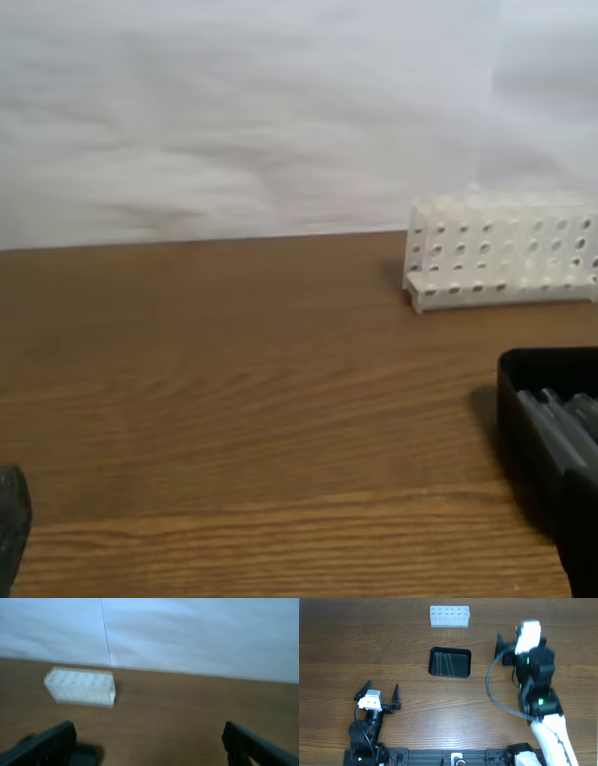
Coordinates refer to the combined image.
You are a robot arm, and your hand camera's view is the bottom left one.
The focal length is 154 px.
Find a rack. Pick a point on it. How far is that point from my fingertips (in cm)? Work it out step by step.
Where the fingertips would meet: at (149, 730), depth ~ 9.9 cm
Rack: at (80, 686), depth ~ 41.2 cm
Forward = object depth - fingertip depth = 41.2 - 9.9 = 31.3 cm
Right of the fingertips ~ -18.4 cm
Down from the fingertips ~ -2.1 cm
Total distance = sqrt(forward**2 + right**2 + down**2) = sqrt(31.3**2 + (-18.4)**2 + (-2.1)**2) = 36.4 cm
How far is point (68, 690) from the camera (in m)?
0.43
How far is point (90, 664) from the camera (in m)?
0.60
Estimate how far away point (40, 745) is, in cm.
7.1
